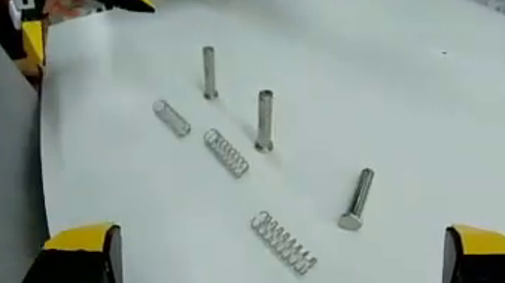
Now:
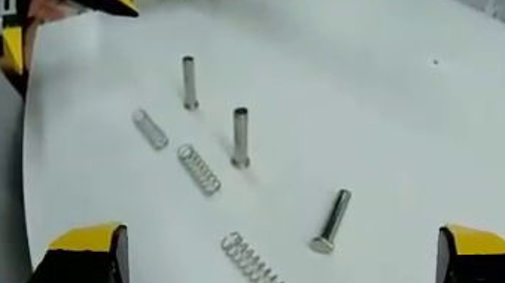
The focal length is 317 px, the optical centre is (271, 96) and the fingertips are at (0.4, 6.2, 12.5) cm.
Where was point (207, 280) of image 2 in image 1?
[238, 260]
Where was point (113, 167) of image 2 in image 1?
[136, 155]
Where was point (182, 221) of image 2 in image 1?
[209, 204]
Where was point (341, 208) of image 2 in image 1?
[365, 186]
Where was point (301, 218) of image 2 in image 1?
[327, 196]
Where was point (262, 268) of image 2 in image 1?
[294, 245]
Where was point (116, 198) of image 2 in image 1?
[138, 187]
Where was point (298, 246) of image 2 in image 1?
[327, 223]
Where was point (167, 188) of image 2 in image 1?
[193, 173]
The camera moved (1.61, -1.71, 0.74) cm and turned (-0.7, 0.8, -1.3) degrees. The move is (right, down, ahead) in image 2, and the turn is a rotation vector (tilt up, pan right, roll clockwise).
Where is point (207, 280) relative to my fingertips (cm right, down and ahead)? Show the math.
In image 1: (238, 260)
Lens distortion: too large to triangulate
Depth by eye ≈ 18.3 cm
Right of the camera ≈ -4.3 cm
Down from the camera ≈ 12.4 cm
Offset = (right, down, depth) - fingertips = (-4.3, 12.4, 18.3) - (0.4, 6.2, 12.5) = (-4.7, 6.2, 5.8) cm
Between the fingers? no
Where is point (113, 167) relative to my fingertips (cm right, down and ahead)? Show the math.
In image 1: (136, 155)
Lens distortion: too large to triangulate
Depth by eye ≈ 25.7 cm
Right of the camera ≈ -14.3 cm
Down from the camera ≈ 6.5 cm
Offset = (right, down, depth) - fingertips = (-14.3, 6.5, 25.7) - (0.4, 6.2, 12.5) = (-14.7, 0.3, 13.2) cm
Between the fingers? no
